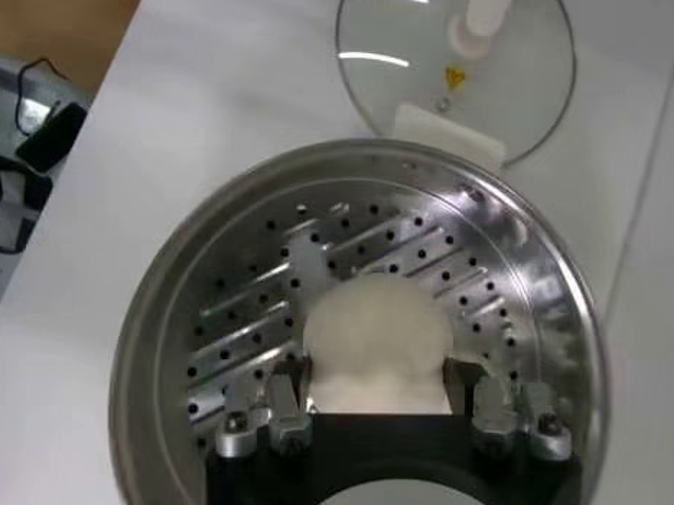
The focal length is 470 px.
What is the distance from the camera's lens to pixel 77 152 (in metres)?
0.481

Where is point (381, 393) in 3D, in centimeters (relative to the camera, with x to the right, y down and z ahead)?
(2.2, 6.8, 22.8)

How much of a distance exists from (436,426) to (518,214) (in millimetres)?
173

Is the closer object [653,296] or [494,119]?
[653,296]

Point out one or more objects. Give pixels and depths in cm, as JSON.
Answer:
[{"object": "baozi", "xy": [374, 341], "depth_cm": 23.3}]

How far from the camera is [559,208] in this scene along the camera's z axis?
0.528 meters

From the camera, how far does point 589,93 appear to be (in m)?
0.546

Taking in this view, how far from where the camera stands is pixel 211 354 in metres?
0.329

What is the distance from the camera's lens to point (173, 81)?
498mm

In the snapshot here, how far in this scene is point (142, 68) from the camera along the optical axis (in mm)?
496

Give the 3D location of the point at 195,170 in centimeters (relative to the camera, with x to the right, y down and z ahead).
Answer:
(-14.4, -8.3, 49.0)

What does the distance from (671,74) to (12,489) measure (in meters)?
0.841

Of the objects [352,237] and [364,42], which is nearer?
[352,237]

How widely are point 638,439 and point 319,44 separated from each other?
51.1 centimetres

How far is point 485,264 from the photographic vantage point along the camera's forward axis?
0.343 m

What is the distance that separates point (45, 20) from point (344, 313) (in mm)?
1367

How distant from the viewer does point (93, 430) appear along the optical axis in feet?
1.490

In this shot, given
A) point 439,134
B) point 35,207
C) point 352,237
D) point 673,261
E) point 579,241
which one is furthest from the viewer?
point 35,207
